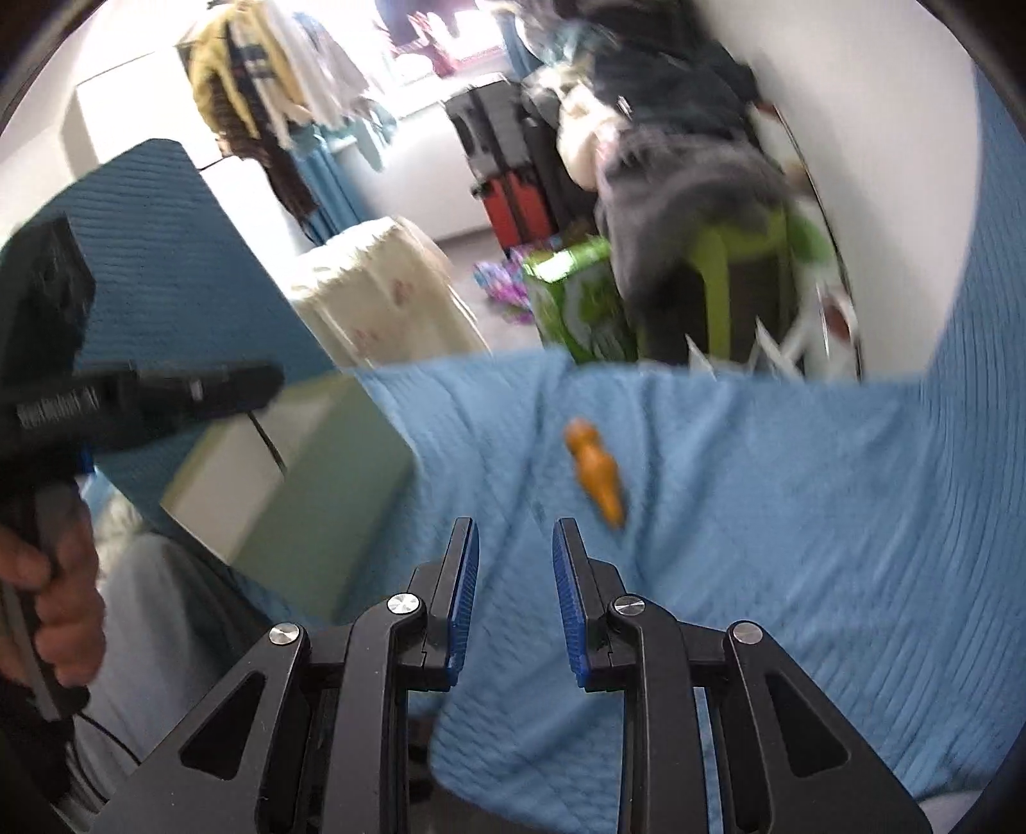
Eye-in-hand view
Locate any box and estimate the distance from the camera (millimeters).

(302, 475), 247 mm

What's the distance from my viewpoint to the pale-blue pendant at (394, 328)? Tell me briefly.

I don't see any pale-blue pendant in this image.

